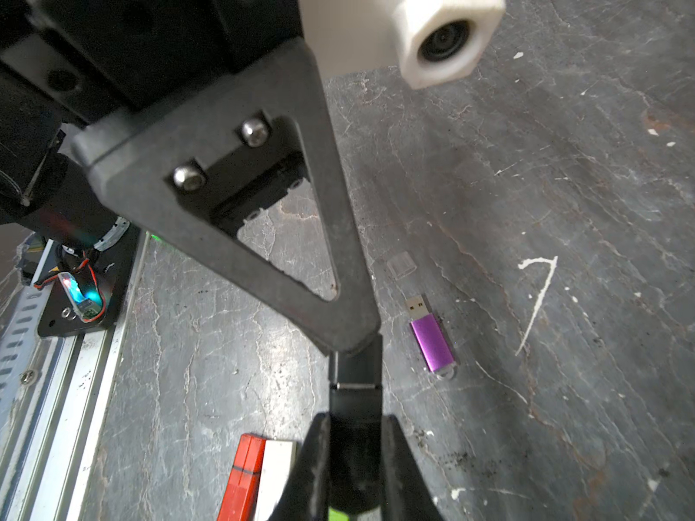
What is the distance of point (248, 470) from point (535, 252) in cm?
22.6

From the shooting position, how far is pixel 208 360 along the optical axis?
22.1 centimetres

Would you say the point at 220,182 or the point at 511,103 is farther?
the point at 511,103

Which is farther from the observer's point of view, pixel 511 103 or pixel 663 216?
pixel 511 103

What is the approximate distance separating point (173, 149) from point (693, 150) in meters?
0.323

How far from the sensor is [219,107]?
3.10 inches

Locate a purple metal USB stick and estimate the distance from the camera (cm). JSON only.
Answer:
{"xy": [432, 340], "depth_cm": 18.3}

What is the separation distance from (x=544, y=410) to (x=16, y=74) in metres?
0.239

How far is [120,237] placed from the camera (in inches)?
11.18

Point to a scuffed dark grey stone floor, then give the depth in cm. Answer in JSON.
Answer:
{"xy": [633, 226], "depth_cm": 18.9}

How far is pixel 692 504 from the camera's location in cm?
13.3

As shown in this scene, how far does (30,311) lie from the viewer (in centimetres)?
27.7

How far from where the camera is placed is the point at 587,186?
20.8cm

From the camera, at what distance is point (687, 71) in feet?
0.748

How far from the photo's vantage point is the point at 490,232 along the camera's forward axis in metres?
0.211

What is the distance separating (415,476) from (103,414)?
0.256 m

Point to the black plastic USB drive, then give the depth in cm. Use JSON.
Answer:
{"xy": [356, 400], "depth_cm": 9.0}

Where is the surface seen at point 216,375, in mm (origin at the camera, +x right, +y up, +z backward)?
(-94, -78, -215)

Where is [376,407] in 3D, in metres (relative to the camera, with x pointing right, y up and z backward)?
(0.009, -0.042, -0.090)
